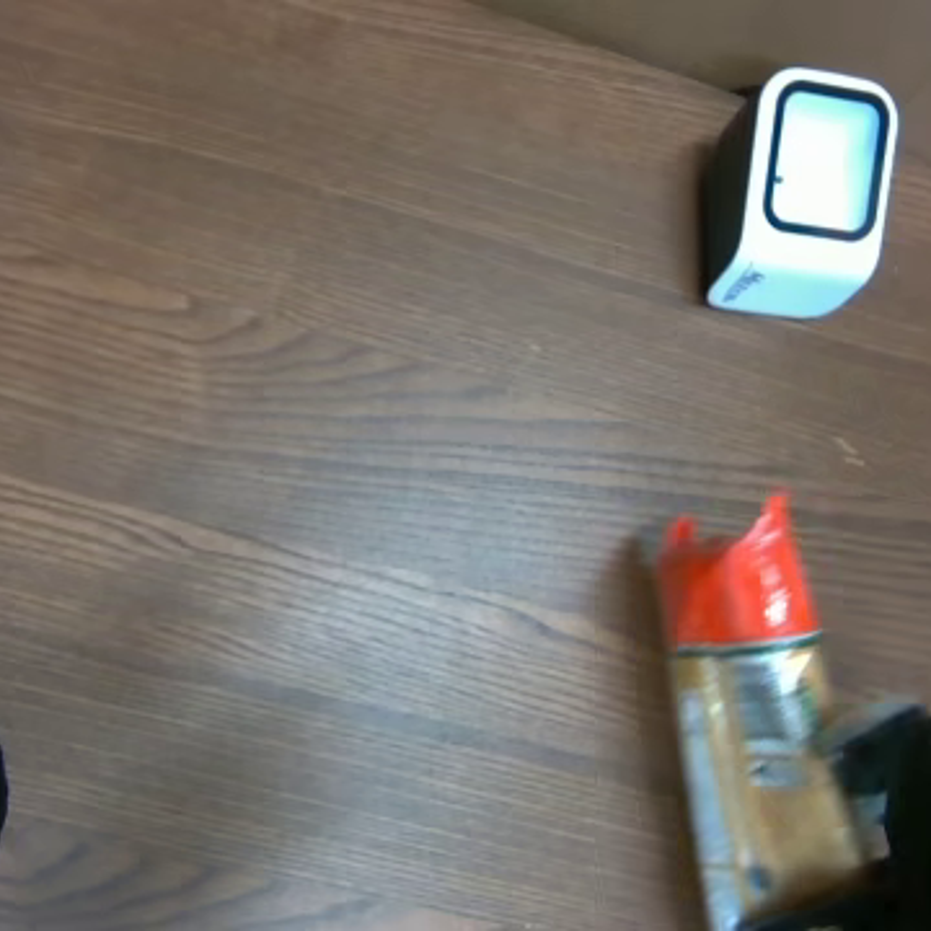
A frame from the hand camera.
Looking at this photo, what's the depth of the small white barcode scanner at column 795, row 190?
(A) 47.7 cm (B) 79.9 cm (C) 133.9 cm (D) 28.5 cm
(A)
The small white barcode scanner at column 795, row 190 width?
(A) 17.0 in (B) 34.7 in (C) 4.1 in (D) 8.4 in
(C)
